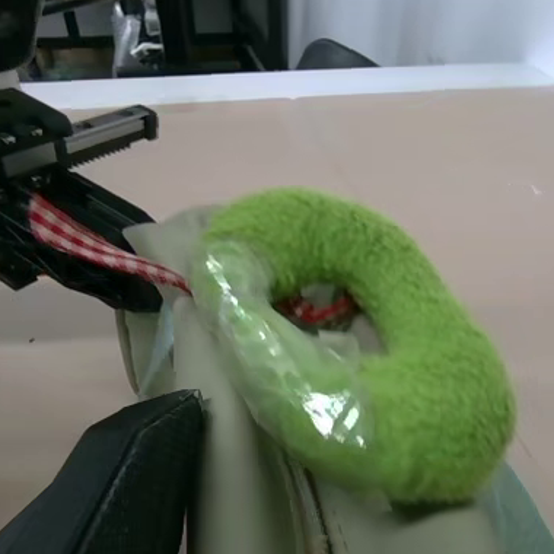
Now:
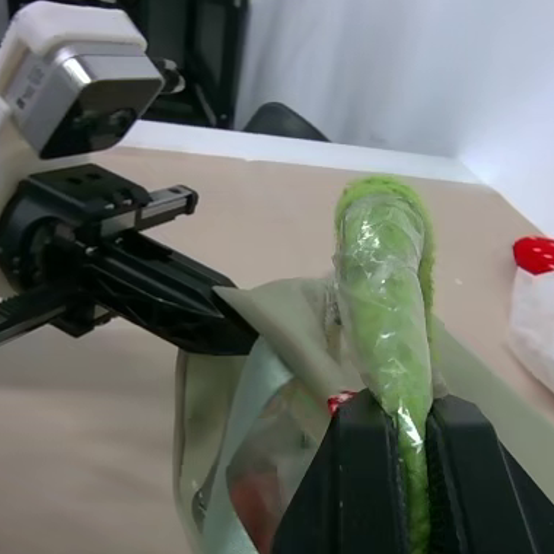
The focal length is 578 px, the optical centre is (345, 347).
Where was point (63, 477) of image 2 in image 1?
hidden
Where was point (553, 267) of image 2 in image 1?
out of view
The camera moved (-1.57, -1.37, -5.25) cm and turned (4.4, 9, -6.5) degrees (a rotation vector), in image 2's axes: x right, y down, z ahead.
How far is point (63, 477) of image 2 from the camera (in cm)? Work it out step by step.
Match in image 1: hidden, so can't triangulate
Depth by eye ≈ 31.2 cm
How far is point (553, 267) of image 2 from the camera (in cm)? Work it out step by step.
Match in image 1: out of view, so can't triangulate
Depth by eye ≈ 61.2 cm
